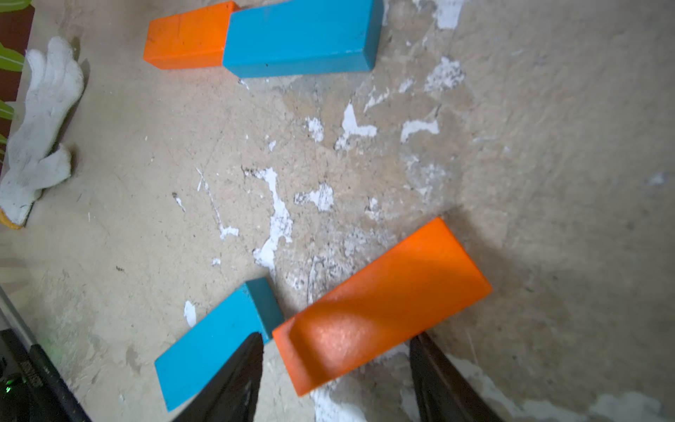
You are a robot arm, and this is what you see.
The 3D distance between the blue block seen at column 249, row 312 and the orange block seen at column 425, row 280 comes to 8.4 cm.
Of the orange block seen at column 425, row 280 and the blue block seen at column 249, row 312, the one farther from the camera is the blue block.
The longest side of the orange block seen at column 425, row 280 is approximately 8.7 cm.
